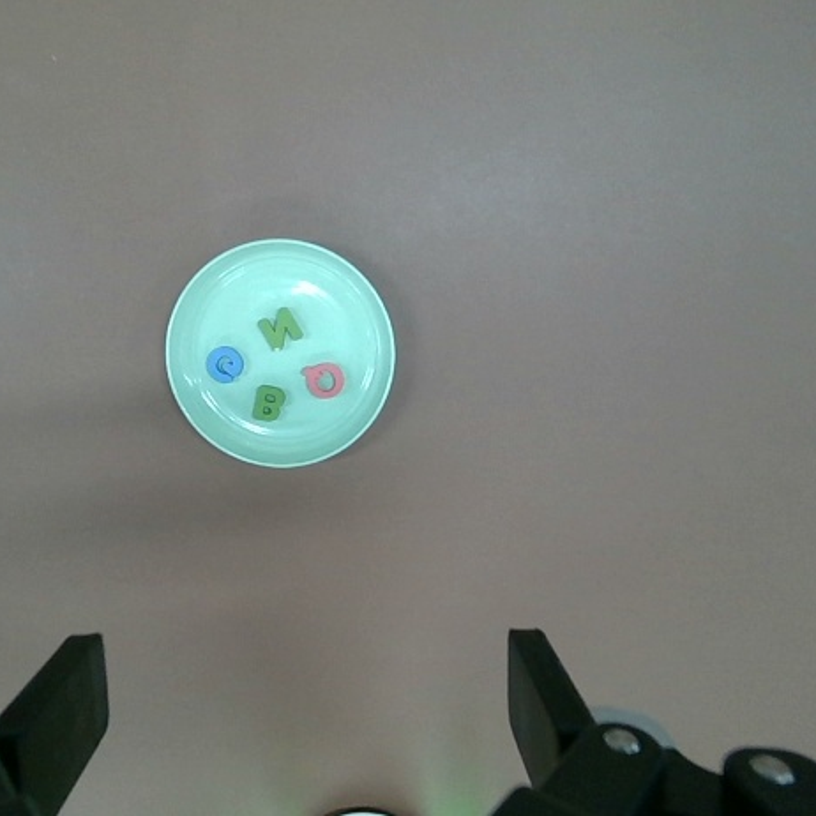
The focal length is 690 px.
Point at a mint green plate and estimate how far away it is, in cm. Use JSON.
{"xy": [279, 331], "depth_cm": 60.9}
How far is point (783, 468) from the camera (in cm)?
62.2
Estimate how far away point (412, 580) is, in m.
0.648
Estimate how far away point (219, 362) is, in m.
0.611
